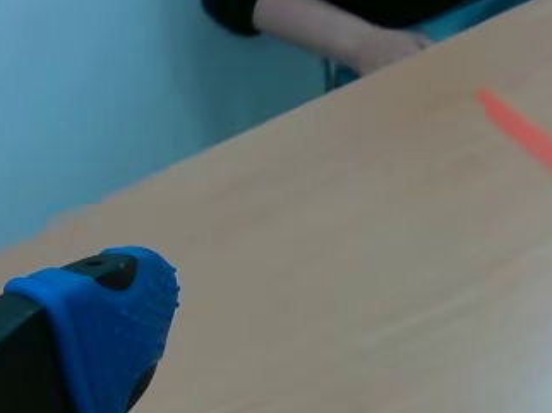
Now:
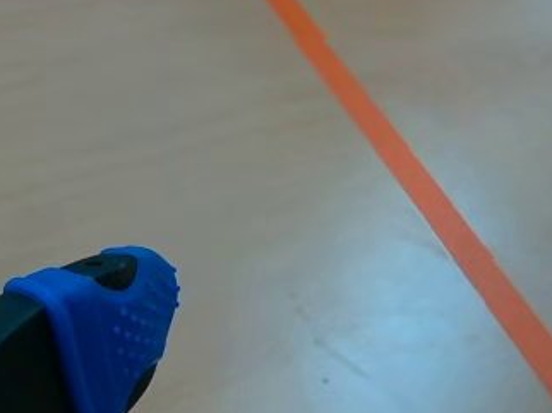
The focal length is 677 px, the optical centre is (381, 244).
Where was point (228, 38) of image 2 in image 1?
[473, 177]
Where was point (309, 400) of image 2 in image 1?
out of view
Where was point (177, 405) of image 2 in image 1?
out of view
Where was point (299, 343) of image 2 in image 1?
out of view
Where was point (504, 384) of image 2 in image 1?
out of view
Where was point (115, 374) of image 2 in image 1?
on the gripper
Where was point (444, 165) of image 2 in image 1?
out of view
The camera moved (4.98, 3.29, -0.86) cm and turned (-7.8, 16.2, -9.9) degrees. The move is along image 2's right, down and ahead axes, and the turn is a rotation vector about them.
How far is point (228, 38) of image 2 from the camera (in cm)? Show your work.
In image 1: (473, 177)
Lens distortion: small
Corrected for the turn = (473, 177) rotated by (7.8, -16.2, 9.9) degrees = (299, 83)
Parallax in x = 299 - 228 = 71 px
Pixels from centre = 299 - 381 = -82 px
Depth = (focal length * move right - pixels from centre * move ahead) / parallax = (677 * 4.98 - (-82) * (-0.86)) / 71 = (3371.46 - 70.52) / 71 = 3300.94 / 71 = 46.5 cm
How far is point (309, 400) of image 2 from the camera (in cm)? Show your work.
In image 1: out of view, so can't triangulate
Estimated depth ~ 30.4 cm
